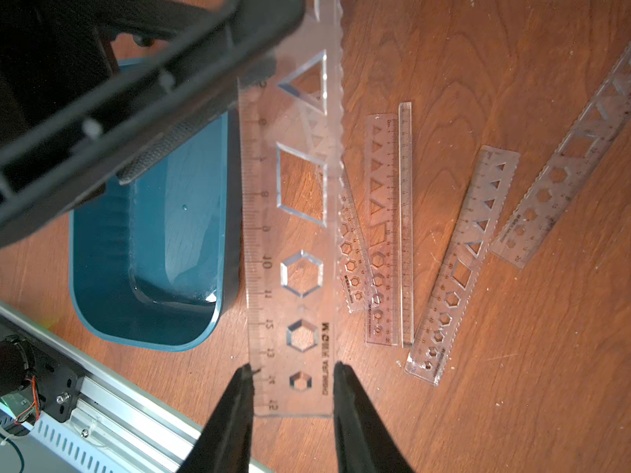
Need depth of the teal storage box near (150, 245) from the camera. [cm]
It's 29.1 centimetres away.
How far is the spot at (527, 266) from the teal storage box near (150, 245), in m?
I get 0.376 metres.
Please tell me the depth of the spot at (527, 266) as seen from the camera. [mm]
Approximately 245 millimetres.
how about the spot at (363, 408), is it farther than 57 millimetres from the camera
yes
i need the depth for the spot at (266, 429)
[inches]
Estimated at 11.1 inches.
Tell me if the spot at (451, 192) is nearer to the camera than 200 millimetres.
no
